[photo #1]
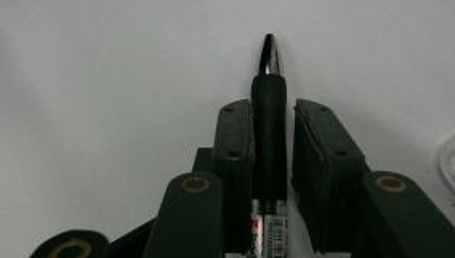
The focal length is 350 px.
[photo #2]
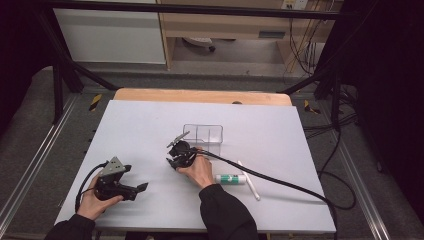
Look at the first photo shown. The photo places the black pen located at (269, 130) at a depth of 90 mm.
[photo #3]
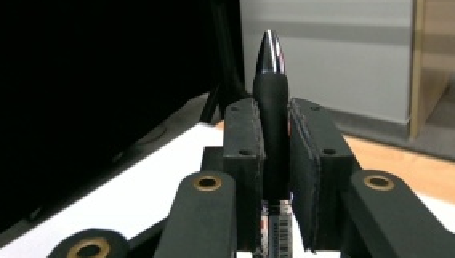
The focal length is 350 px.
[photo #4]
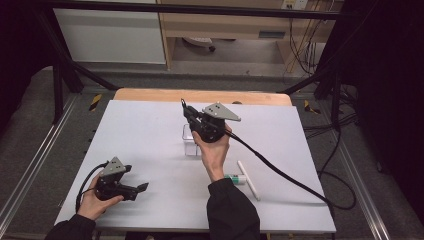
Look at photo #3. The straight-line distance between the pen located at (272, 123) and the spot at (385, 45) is 1409 mm.
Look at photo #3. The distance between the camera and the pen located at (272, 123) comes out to 98 mm.
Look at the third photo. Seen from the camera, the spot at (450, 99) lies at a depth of 1668 mm.
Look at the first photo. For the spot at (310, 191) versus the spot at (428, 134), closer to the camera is the spot at (310, 191).
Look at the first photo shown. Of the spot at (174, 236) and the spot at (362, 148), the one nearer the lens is the spot at (174, 236).
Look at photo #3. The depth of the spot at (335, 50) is 1457 mm.
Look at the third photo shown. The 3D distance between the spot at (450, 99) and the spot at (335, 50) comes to 707 mm.
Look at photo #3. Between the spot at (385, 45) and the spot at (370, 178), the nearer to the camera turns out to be the spot at (370, 178).
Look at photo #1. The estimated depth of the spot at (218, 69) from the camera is 123 mm.
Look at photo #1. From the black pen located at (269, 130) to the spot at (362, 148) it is 38 mm.
